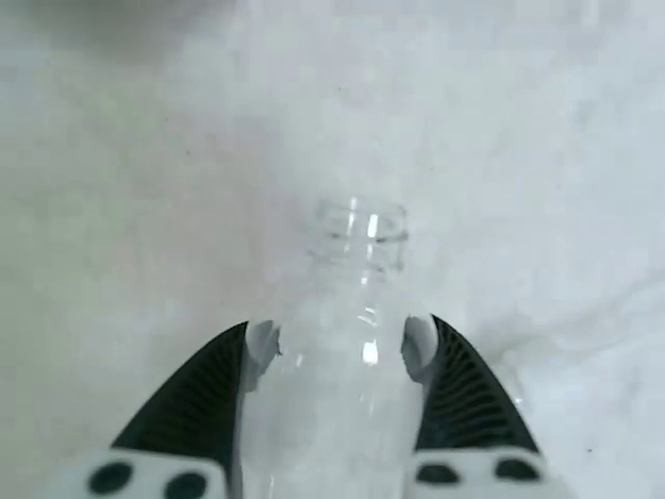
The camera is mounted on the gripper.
What's the camera's distance to the spot at column 632, row 25? No need to be exact.
Close to 0.15 m.

depth of the spot at column 607, row 106
No need to be exact.
Roughly 0.16 m from the viewpoint.

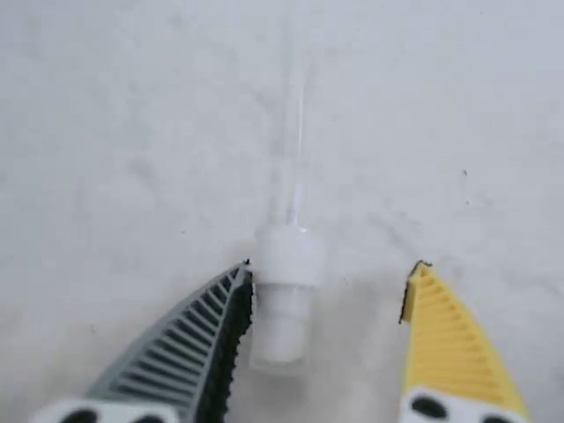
What's the camera's distance to the spot at column 535, row 281? No need to be exact.
Close to 0.14 m.

depth of the spot at column 527, row 176
No need to be exact.
Roughly 0.15 m from the viewpoint.

